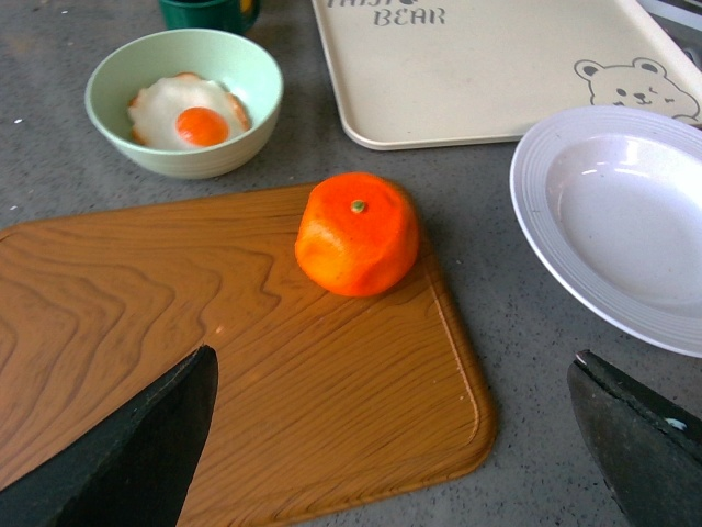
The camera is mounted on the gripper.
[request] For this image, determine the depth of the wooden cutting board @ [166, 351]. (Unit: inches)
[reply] 10
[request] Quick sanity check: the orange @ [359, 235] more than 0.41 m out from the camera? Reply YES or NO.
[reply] NO
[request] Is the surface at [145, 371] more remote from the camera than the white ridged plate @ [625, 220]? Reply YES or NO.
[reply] NO
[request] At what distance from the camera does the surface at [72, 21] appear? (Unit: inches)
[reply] 16
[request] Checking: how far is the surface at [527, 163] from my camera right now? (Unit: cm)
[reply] 32
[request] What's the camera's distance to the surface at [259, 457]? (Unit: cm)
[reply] 22
